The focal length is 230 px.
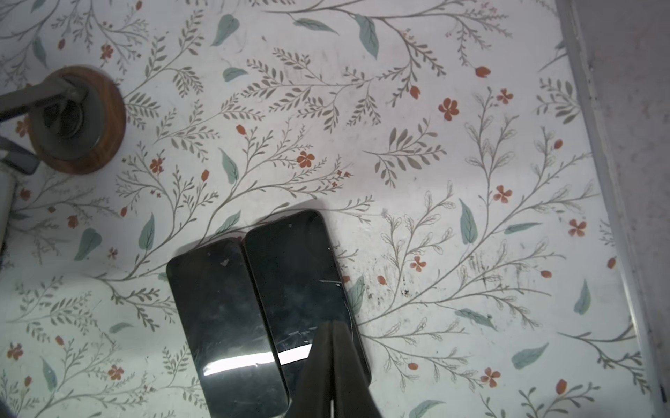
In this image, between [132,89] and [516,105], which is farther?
[132,89]

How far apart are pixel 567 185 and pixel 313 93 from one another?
0.221m

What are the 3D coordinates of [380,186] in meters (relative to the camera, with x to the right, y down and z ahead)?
(0.040, -0.013, 0.200)

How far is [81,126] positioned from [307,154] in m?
0.203

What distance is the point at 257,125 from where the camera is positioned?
0.686 ft

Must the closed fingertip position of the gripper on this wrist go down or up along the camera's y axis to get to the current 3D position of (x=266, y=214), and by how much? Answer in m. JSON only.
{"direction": "up", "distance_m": 0.041}

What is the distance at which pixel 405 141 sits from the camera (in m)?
0.199

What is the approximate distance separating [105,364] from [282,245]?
0.198 m

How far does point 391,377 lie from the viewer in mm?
196

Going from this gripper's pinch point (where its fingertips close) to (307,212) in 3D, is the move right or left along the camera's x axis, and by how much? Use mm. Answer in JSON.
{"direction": "left", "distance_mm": 19}

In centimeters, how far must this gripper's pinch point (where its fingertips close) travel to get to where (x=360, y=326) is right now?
11.8

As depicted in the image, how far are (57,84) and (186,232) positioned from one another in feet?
0.503

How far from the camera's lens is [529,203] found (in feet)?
0.627

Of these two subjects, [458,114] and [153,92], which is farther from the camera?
[153,92]

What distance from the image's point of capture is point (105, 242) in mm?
217

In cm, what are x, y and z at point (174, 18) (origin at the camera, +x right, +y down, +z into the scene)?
(-14.7, -16.0, 21.6)

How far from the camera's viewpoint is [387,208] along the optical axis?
0.653 ft

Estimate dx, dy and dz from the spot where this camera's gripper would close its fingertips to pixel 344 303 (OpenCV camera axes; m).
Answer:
(0.010, 0.026, 0.096)

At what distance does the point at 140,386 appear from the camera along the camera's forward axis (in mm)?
212

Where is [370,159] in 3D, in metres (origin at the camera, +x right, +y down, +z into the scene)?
(0.032, -0.035, 0.201)

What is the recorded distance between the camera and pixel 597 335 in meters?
0.186

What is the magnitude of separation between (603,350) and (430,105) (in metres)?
0.229

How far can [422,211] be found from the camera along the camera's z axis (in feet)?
0.646

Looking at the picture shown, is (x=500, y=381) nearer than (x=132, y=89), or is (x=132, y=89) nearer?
(x=500, y=381)

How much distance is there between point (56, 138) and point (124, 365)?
0.662 ft
